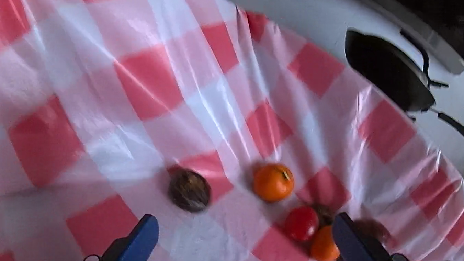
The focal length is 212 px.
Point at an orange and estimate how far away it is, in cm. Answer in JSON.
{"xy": [273, 182], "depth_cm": 22.1}
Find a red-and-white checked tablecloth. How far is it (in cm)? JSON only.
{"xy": [74, 144], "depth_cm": 12.3}
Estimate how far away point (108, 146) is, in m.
0.145
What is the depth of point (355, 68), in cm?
44.9
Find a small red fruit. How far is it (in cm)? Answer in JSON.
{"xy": [301, 223], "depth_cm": 20.2}
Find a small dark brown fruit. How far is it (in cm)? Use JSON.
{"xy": [189, 191], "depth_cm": 17.3}
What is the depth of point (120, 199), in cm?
15.0
